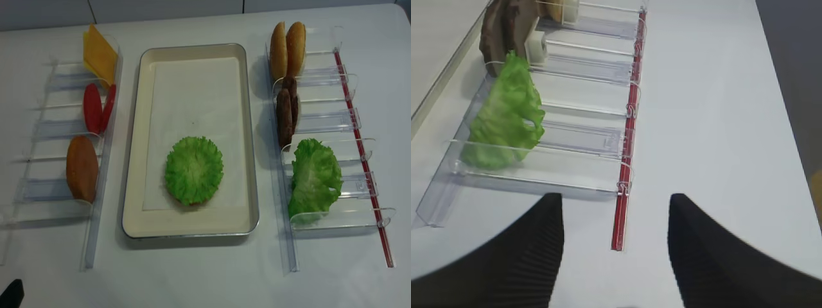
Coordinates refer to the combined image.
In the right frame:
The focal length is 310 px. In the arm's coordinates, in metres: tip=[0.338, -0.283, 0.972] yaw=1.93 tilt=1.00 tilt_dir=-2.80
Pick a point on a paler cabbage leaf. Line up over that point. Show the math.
Paler cabbage leaf: pixel (504, 115)
Spot straight below the gripper: (609, 294)
Error right in the picture ≈ -0.102 m
Error up in the picture ≈ 0.142 m
Picture right, in the arm's axes = (cos(yaw), sin(yaw)) = (cos(1.93), sin(1.93)) = (-0.352, 0.936)
Picture up, in the arm's axes = (-sin(yaw), cos(yaw)) = (-0.936, -0.352)
Move = error right × picture right + error up × picture up = -0.102 × (-0.352, 0.936) + 0.142 × (-0.936, -0.352) = (-0.097, -0.145) m
Goal = tip + move = (0.338, -0.283) + (-0.097, -0.145) = (0.241, -0.428) m
Distance to move = √((-0.097)² + (-0.145)²) = 0.174 m
Lined up already (within 0.02 m)? 0.174 ≥ 0.02, so no
